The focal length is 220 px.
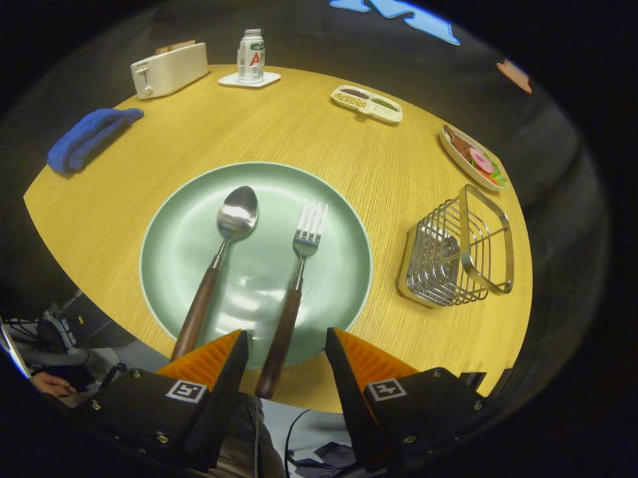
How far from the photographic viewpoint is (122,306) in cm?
14.1

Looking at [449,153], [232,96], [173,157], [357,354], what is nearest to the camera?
[357,354]

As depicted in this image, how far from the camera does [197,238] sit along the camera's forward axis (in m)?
0.18

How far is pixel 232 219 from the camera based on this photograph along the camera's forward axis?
0.636 feet

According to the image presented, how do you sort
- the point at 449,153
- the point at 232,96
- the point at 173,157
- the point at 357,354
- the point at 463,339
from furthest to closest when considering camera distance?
the point at 449,153 > the point at 232,96 > the point at 173,157 > the point at 463,339 > the point at 357,354

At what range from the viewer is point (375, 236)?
9.42 inches

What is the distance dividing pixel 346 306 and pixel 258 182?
6.65 inches

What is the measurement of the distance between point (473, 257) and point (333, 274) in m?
0.23

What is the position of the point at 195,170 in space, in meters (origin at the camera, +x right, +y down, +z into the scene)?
(-0.152, -0.102, 0.231)

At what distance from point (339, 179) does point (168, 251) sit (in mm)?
218

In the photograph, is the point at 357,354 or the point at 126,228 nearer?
the point at 357,354

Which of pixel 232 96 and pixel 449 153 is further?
pixel 449 153

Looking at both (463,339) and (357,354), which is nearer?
(357,354)

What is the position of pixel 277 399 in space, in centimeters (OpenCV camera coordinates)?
(-3.1, 16.5, 14.1)

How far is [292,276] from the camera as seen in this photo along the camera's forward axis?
0.629 feet

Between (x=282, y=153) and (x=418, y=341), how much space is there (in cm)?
31.1

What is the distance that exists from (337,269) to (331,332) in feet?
0.25

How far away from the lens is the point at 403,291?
8.29 inches

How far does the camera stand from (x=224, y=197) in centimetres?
20.9

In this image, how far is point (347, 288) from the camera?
0.19m

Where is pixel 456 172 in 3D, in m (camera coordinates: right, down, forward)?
(0.278, -0.152, 0.351)

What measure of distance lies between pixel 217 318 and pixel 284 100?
0.44 m

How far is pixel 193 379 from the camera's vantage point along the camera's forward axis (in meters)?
0.07
